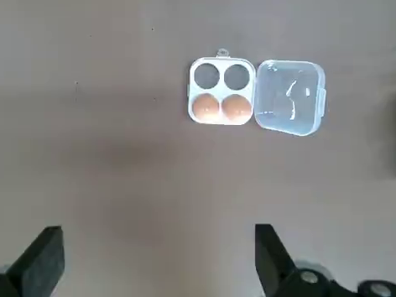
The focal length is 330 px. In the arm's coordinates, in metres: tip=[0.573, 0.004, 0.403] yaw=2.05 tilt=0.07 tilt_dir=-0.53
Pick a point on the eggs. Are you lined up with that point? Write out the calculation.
Eggs: at (237, 108)
Where the gripper would land: (189, 110)
Gap right in the image ≈ 0.074 m
Gap up in the image ≈ 0.008 m
Image right, in the arm's axes = (cos(yaw), sin(yaw)) = (cos(2.05), sin(2.05)) = (-0.461, 0.887)
Image up, in the arm's axes = (-sin(yaw), cos(yaw)) = (-0.887, -0.461)
Move = gap right × image right + gap up × image up = 0.074 × (-0.461, 0.887) + 0.008 × (-0.887, -0.461) = (-0.041, 0.062) m
Goal = tip + move = (0.573, 0.004) + (-0.041, 0.062) = (0.532, 0.066) m
Length of the move = √((-0.041)² + 0.062²) = 0.074 m
Lined up (within 0.02 m)? 0.074 ≥ 0.02, so no
